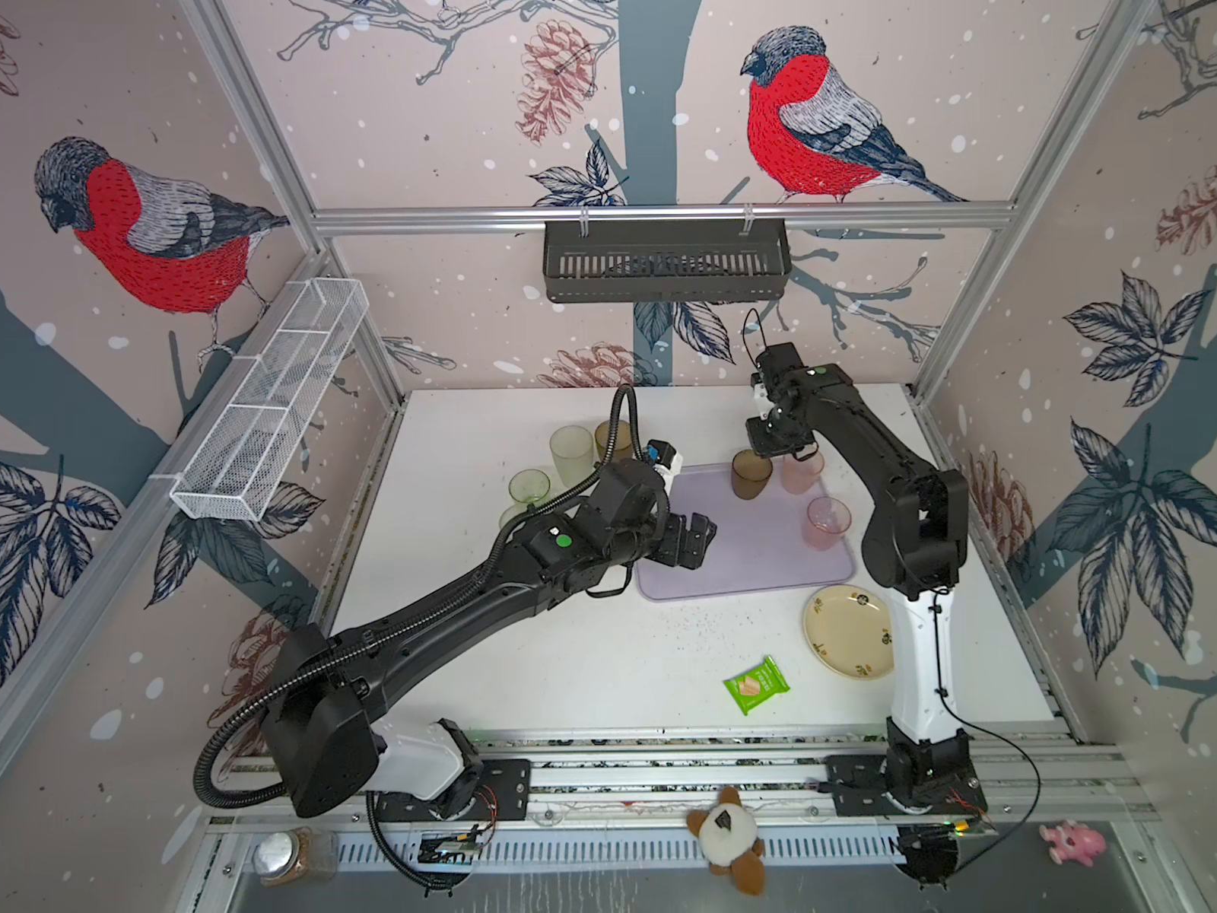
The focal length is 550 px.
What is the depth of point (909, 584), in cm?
59.7
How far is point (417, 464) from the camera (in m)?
1.106
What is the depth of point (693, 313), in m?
1.131
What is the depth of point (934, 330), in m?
1.155
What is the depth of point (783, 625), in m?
0.894
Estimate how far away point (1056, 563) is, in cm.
87.5
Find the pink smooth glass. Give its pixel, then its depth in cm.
(821, 531), 92.2 cm
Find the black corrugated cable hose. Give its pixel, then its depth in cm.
(597, 473), 58.3 cm
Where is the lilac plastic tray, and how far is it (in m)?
(760, 545), 0.985 m
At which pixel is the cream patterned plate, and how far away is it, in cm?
(847, 628), 87.3 cm
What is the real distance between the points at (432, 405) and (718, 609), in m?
0.753
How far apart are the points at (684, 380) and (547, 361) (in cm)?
31.0
